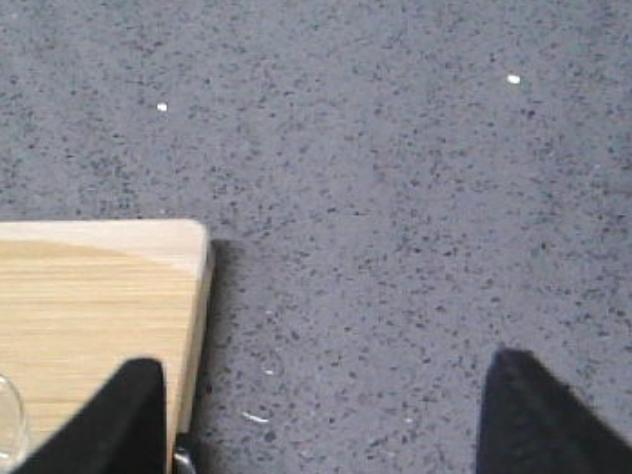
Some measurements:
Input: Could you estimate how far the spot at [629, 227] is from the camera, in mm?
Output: 319 millimeters.
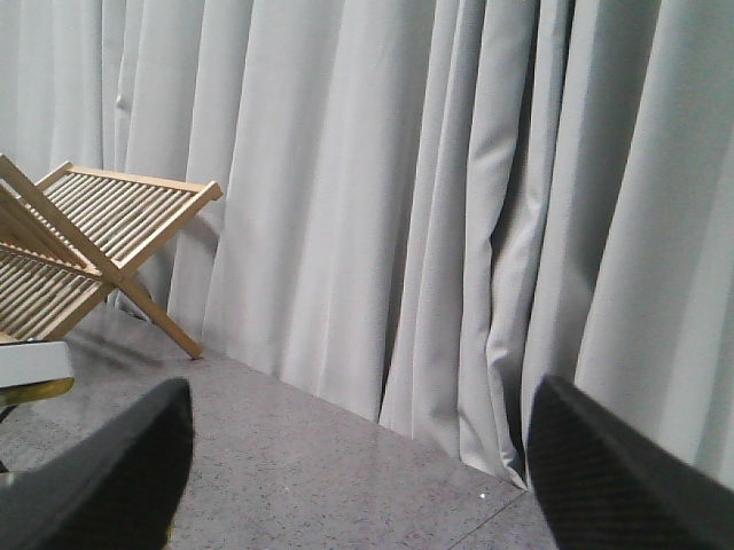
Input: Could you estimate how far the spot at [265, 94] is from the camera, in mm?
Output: 816 millimeters.
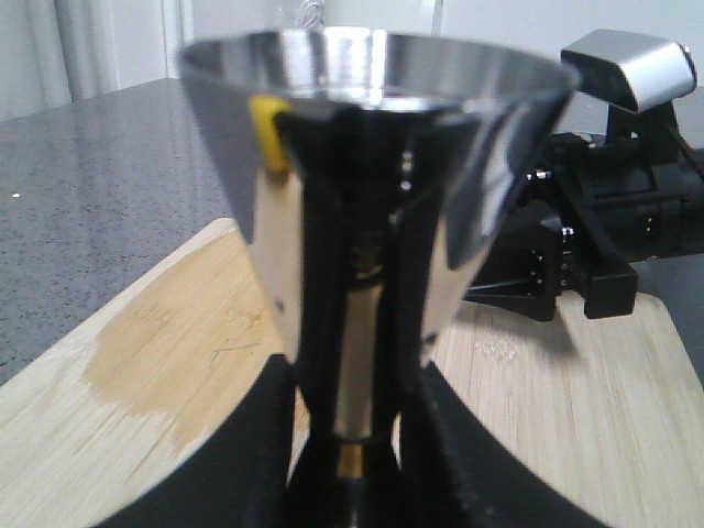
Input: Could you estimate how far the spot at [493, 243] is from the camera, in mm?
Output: 245 millimeters.
